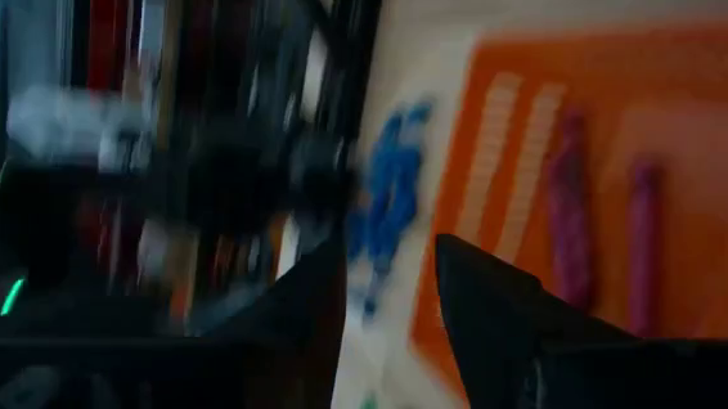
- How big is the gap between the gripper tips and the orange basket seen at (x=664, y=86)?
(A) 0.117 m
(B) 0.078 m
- A
